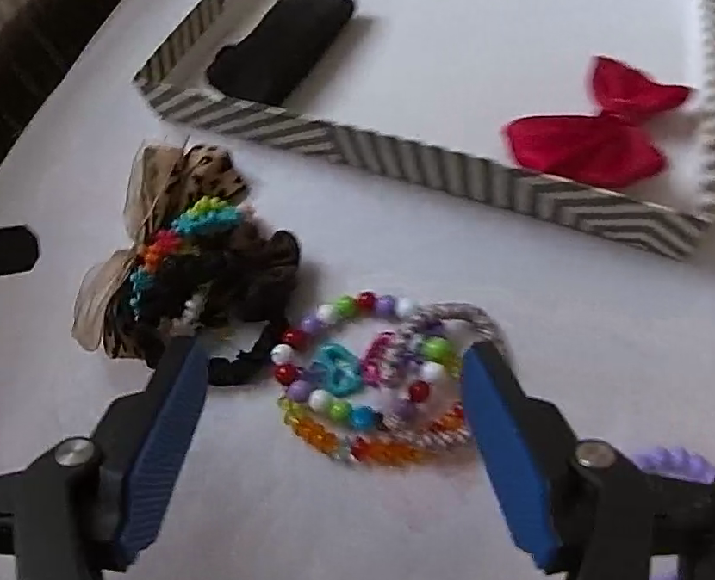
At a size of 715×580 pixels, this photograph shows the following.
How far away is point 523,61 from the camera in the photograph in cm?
27.6

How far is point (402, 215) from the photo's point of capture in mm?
250

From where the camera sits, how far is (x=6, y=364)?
0.264 meters

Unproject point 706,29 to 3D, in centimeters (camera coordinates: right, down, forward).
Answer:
(21.2, -14.4, 23.4)

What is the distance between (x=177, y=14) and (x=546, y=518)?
1.422 feet

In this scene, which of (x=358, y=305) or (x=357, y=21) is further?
(x=357, y=21)

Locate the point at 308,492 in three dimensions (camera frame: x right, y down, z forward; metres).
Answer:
(-0.019, 0.084, 0.207)

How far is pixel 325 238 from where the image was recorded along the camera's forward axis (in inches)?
10.01

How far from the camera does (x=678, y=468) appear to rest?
17.3 cm

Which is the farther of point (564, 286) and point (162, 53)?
point (162, 53)

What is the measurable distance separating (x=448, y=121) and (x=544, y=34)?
3.71 inches

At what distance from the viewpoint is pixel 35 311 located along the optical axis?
275mm

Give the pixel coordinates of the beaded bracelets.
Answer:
[383,383]

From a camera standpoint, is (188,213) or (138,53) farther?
(138,53)

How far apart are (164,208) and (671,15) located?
0.338 m

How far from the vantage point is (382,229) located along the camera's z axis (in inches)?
9.84

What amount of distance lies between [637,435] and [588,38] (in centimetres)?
23.0

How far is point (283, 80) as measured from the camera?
28.1 centimetres
